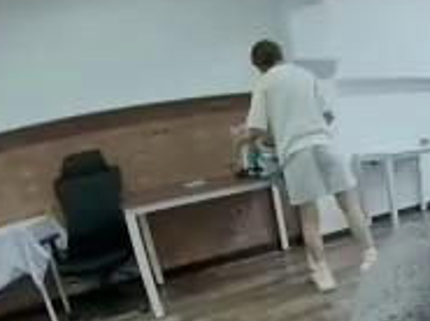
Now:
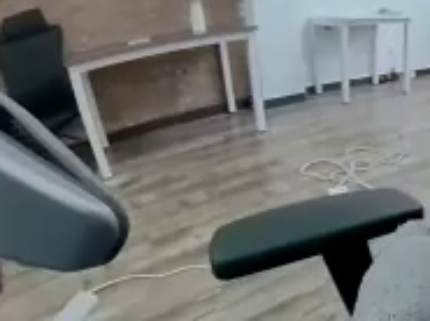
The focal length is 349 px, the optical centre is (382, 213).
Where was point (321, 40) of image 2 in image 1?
[368, 175]
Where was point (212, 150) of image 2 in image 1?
[265, 290]
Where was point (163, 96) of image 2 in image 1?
[218, 235]
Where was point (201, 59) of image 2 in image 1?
[253, 200]
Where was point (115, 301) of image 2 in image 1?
out of view
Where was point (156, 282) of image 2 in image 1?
out of view
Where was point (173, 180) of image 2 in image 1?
out of view
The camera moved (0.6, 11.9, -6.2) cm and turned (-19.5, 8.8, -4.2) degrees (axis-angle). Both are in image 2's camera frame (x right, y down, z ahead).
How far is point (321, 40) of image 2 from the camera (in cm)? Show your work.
Match in image 1: (368, 175)
Lens distortion: too large to triangulate
Depth ≈ 307.0 cm
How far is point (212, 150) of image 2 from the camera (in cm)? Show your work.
Match in image 1: (265, 290)
Lens distortion: too large to triangulate
Depth ≈ 217.9 cm
